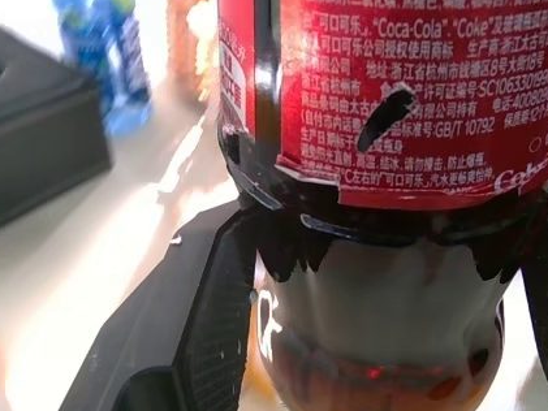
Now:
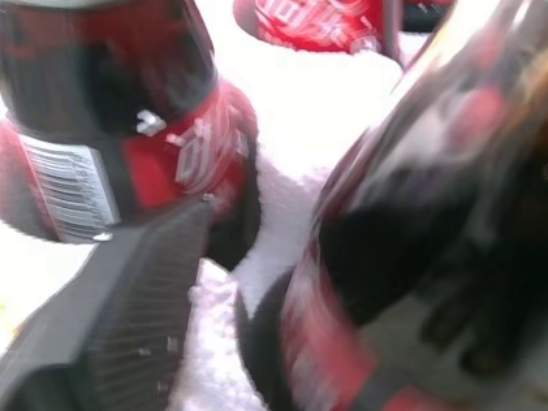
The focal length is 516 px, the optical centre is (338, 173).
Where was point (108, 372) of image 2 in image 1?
on the gripper
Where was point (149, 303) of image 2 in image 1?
on the gripper
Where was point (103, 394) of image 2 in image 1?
on the gripper
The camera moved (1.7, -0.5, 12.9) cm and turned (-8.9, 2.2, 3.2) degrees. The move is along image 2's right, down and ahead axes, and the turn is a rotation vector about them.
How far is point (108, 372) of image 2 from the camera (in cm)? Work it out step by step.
In image 1: it moves with the camera, so can't triangulate
Depth by eye ≈ 6.2 cm
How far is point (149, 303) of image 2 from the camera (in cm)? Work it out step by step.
In image 1: it moves with the camera, so can't triangulate
Depth by eye ≈ 7.1 cm
